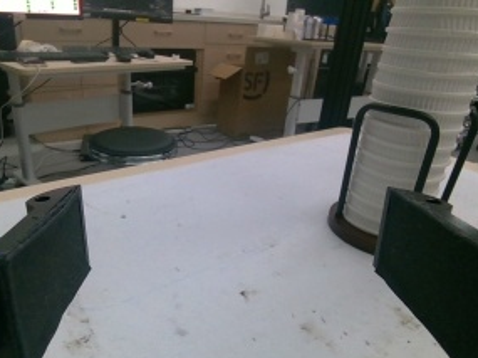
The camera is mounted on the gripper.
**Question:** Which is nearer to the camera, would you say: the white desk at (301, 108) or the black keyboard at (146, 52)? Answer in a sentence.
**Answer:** Between the white desk at (301, 108) and the black keyboard at (146, 52), the lens is nearest to the black keyboard.

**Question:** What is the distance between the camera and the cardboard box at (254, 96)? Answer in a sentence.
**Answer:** The depth of the cardboard box at (254, 96) is 261.6 cm.

